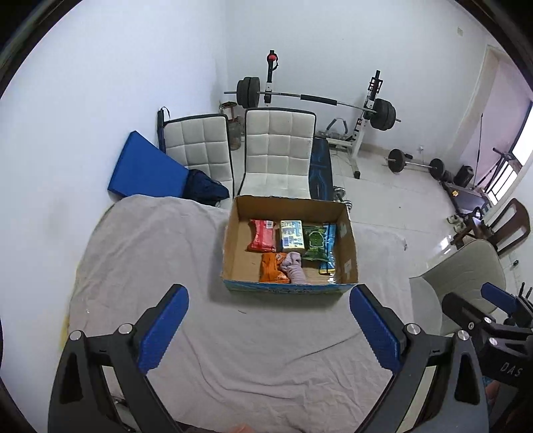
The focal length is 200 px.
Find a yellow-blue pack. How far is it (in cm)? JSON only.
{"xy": [291, 234], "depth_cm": 58.9}
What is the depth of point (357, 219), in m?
1.611
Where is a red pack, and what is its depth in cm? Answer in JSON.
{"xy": [263, 235], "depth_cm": 59.8}
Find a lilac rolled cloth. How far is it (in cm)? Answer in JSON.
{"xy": [295, 266], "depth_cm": 53.2}
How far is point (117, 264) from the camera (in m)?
0.534
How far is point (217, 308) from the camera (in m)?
0.505
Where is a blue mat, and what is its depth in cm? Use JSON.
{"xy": [143, 166], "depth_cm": 78.8}
